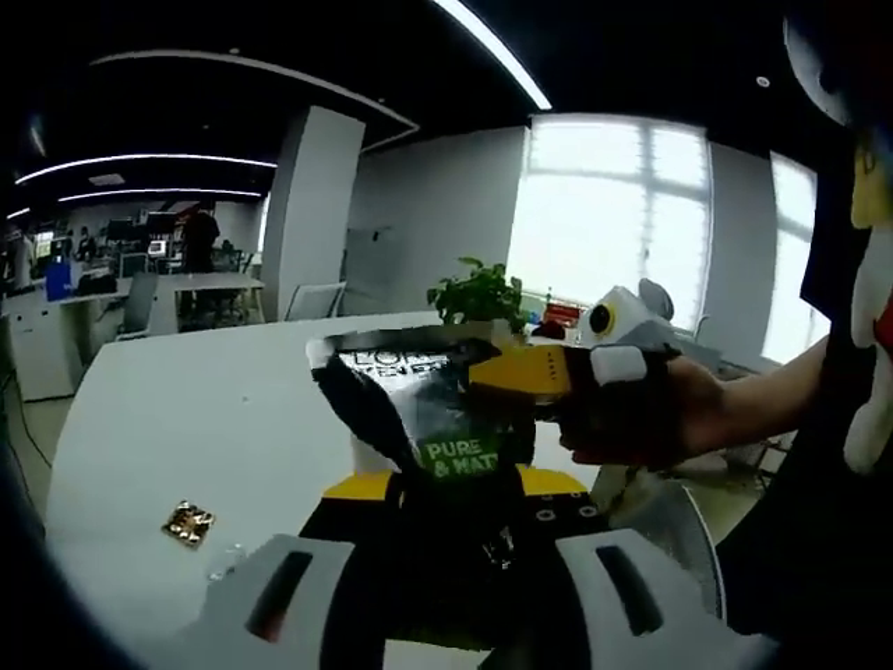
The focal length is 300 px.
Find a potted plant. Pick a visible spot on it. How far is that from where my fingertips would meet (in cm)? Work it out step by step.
Where the fingertips would meet: at (447, 447), depth ≈ 12.4 cm
Potted plant: at (482, 296), depth ≈ 104.8 cm
Forward = object depth - fingertip depth = 104.8 - 12.4 = 92.4 cm
Right of the fingertips ≈ 10.7 cm
Down from the fingertips ≈ -18.4 cm
Total distance = √(forward² + right² + down²) = √(92.4² + 10.7² + (-18.4)²) = 94.8 cm
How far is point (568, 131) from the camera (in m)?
2.136
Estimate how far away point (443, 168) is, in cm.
287.6
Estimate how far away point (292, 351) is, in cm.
79.6
